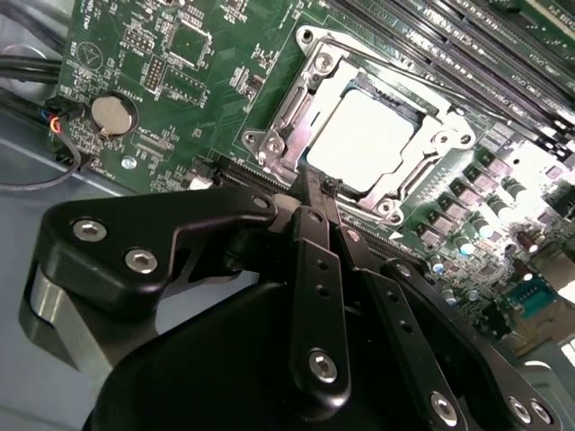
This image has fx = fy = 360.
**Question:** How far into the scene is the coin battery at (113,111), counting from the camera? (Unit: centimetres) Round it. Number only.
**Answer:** 17

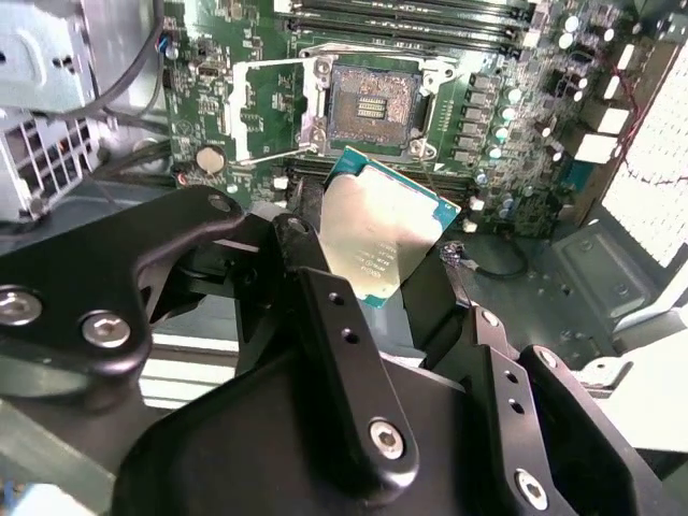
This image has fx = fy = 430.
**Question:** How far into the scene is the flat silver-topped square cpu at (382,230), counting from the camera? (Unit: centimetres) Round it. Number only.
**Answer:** 15

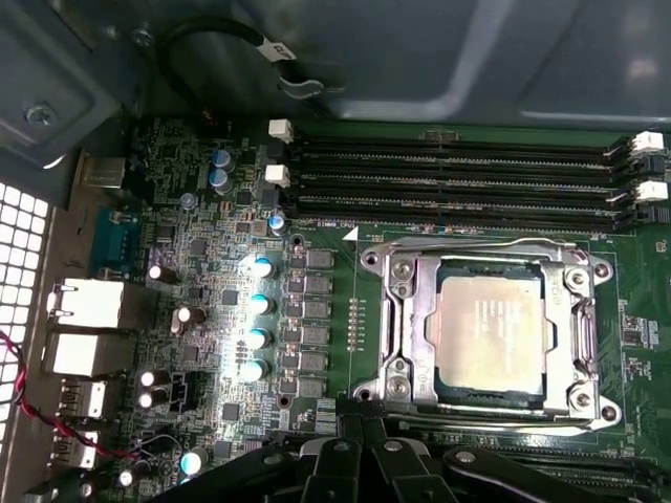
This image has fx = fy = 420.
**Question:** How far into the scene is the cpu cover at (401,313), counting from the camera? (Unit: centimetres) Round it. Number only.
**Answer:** 16

